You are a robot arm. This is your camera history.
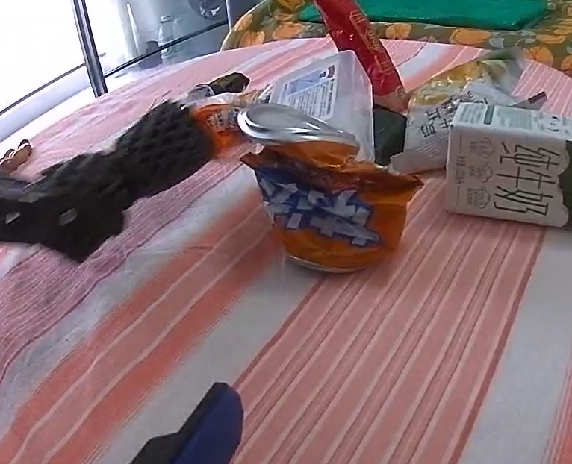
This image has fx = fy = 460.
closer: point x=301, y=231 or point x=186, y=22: point x=301, y=231
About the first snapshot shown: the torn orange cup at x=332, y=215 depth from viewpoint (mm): 196
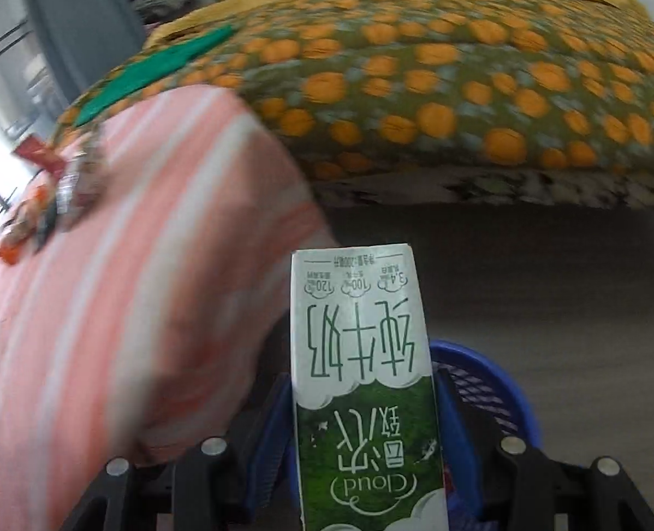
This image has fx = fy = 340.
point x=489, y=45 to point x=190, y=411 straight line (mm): 530
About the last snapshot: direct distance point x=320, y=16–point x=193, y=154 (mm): 409
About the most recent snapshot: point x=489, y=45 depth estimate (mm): 341
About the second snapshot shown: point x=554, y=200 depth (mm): 507
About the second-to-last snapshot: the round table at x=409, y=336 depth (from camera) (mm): 167
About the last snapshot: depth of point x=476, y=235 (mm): 701
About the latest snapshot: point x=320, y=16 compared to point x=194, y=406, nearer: point x=194, y=406
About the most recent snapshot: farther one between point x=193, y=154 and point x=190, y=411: point x=193, y=154
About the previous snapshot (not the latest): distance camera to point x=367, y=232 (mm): 190
